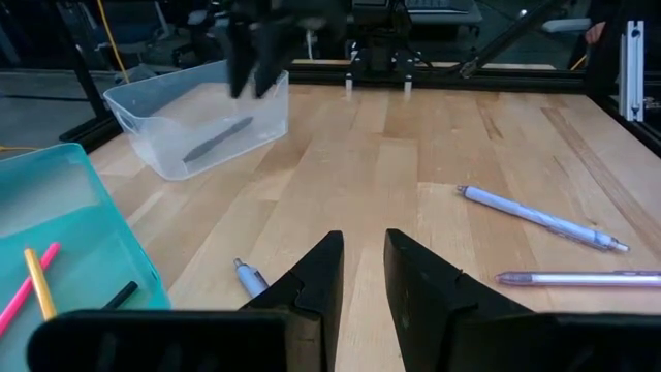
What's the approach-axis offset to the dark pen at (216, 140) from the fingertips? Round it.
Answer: 29 cm
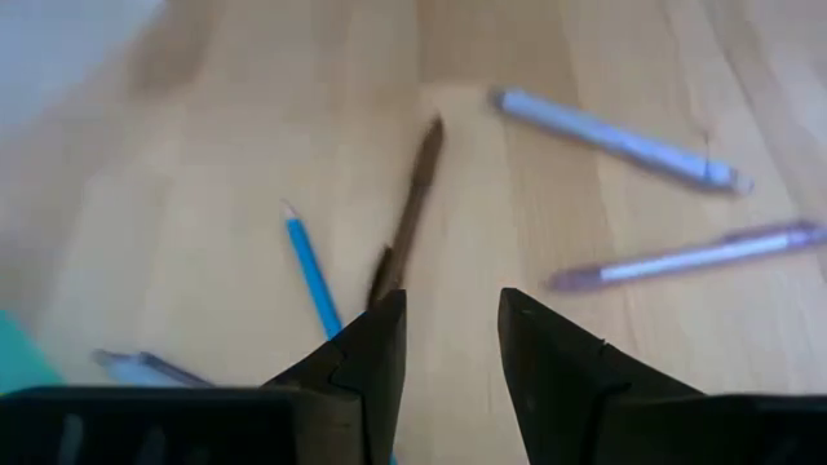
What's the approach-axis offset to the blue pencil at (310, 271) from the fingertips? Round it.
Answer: 9 cm
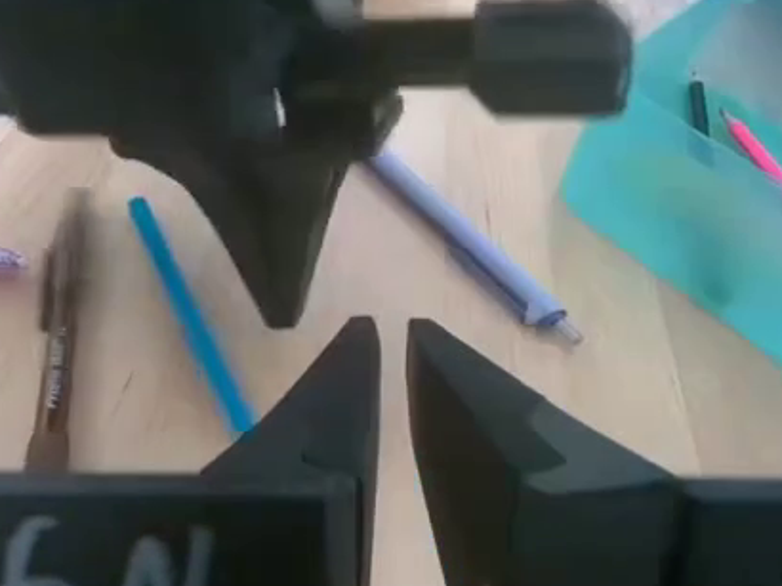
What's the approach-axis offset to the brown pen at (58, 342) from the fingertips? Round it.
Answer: 8 cm
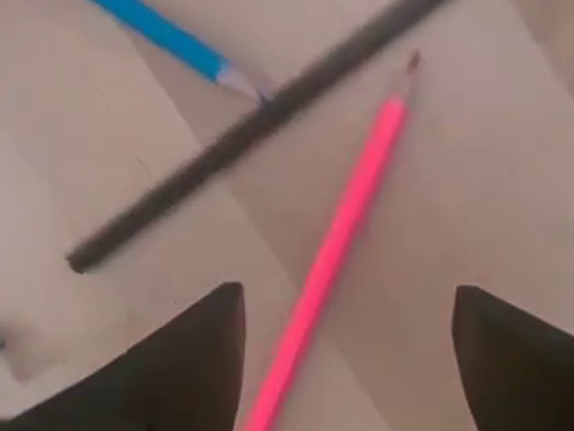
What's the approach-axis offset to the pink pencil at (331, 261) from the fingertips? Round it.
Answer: 5 cm
